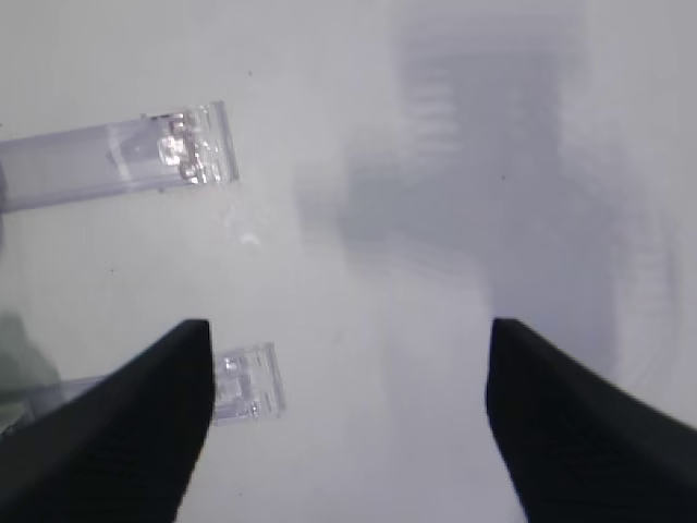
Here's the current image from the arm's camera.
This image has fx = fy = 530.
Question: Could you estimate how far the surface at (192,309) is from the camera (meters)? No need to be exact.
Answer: Around 0.27 meters

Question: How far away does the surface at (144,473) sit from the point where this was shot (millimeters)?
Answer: Around 86 millimeters

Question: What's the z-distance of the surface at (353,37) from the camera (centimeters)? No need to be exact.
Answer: Around 25 centimeters

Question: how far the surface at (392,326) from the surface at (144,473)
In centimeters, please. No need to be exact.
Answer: Around 20 centimeters

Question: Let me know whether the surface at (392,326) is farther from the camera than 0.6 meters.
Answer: No

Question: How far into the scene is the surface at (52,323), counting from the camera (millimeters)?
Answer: Around 272 millimeters

